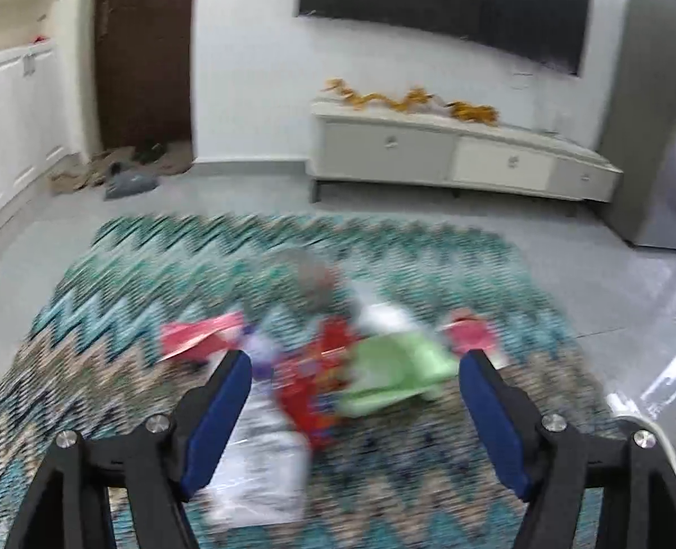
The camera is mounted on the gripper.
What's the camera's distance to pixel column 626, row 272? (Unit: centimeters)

131.5 centimeters.

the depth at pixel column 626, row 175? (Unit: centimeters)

149.7 centimeters.

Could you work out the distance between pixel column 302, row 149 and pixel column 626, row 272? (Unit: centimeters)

181.6 centimeters.

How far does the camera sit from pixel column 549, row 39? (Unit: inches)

49.1 inches.

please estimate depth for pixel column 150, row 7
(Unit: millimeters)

1470 millimeters.

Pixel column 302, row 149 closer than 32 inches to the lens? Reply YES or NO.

NO.

